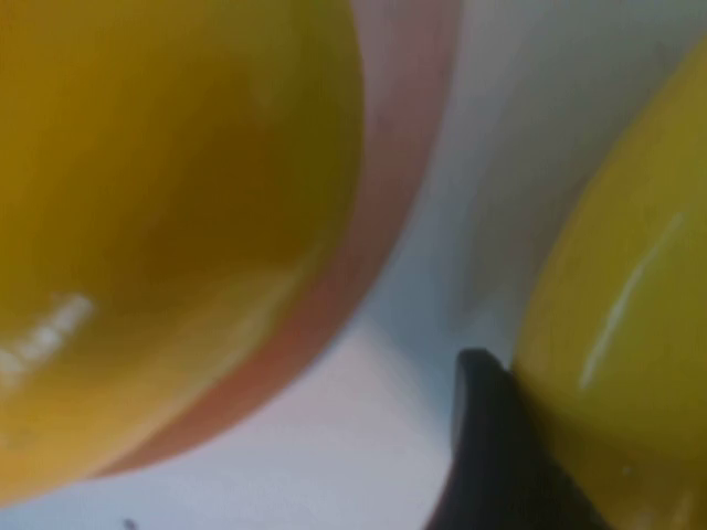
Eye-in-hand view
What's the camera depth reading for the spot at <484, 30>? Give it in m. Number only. 0.121
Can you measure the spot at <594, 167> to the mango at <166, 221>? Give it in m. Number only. 0.079
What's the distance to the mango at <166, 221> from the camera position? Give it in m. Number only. 0.112
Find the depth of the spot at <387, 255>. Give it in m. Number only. 0.136
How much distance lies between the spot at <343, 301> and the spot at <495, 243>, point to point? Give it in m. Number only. 0.033
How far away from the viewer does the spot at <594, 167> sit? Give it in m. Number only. 0.125
